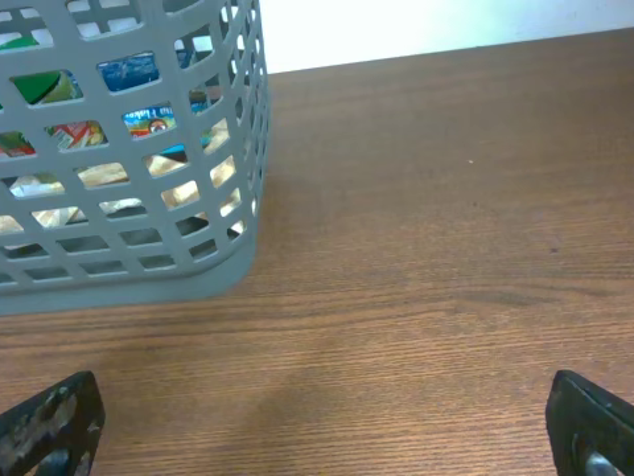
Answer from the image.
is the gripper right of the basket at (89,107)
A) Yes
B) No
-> A) Yes
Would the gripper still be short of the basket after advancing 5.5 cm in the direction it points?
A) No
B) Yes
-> B) Yes
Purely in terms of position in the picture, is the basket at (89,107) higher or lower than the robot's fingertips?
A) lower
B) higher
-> B) higher
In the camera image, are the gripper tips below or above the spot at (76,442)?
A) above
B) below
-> A) above
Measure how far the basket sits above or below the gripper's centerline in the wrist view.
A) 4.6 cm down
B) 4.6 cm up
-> B) 4.6 cm up
